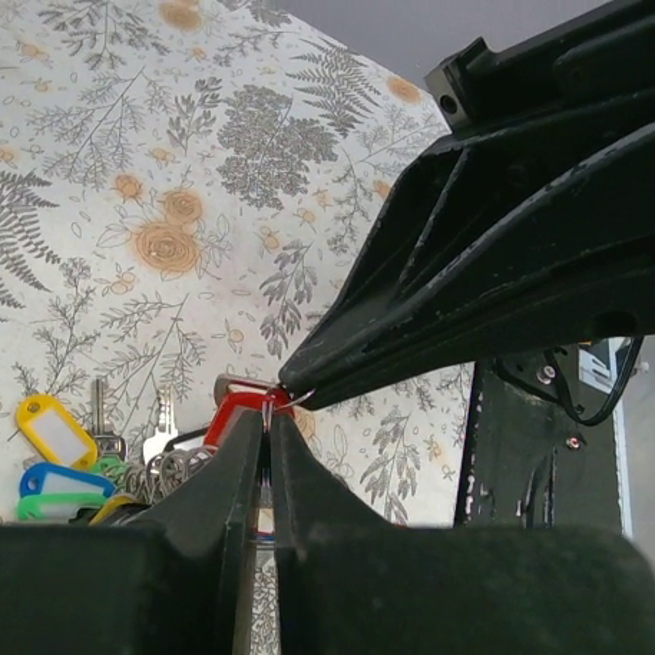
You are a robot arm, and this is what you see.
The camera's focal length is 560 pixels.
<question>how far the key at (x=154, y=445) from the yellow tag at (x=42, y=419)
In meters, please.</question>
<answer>0.057</answer>
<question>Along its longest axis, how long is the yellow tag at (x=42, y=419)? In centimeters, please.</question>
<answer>4.8</answer>
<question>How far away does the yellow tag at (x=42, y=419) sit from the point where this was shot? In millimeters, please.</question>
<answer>280</answer>
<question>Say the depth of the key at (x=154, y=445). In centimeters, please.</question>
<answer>29.5</answer>
